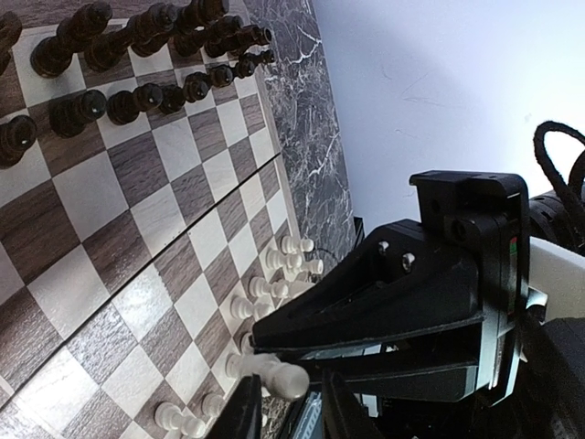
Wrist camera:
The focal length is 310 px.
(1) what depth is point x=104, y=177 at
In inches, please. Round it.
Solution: 5 inches
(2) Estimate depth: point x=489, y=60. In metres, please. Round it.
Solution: 0.46 metres
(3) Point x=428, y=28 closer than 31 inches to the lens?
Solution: yes
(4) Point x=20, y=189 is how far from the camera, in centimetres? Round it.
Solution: 9 centimetres
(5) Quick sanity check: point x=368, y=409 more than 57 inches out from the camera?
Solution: no
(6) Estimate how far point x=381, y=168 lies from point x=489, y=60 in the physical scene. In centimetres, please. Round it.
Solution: 33 centimetres
